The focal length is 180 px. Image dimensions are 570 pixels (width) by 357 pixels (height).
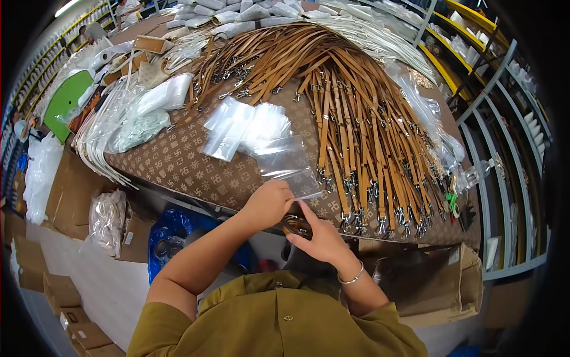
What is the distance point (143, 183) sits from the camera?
3.027ft

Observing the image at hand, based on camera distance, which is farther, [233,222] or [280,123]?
[280,123]

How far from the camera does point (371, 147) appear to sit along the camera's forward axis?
0.458 meters

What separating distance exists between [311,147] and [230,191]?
235 mm

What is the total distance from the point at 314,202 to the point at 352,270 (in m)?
0.175

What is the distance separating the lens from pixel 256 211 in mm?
315

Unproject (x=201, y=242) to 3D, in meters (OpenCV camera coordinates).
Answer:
(-0.133, 0.104, 0.286)

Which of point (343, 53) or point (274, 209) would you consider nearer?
point (274, 209)

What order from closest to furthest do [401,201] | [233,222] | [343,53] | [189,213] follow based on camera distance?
[233,222] < [401,201] < [343,53] < [189,213]

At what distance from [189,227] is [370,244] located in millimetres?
976

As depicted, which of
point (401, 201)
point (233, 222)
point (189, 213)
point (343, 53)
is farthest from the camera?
point (189, 213)

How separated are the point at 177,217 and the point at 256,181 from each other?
0.780 m

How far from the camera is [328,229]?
322 millimetres

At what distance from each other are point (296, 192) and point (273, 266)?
664 mm

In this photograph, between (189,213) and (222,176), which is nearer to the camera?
(222,176)

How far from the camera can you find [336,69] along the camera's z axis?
559 millimetres

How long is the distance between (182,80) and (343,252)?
692 mm

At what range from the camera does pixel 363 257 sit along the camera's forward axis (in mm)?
854

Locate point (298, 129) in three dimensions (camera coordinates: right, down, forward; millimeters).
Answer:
(55, -146, 488)

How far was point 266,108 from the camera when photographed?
0.478 m

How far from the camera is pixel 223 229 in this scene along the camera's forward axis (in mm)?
299

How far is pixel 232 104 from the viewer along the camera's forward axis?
19.11 inches

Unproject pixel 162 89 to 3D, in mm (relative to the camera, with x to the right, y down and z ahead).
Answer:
(-355, -287, 428)
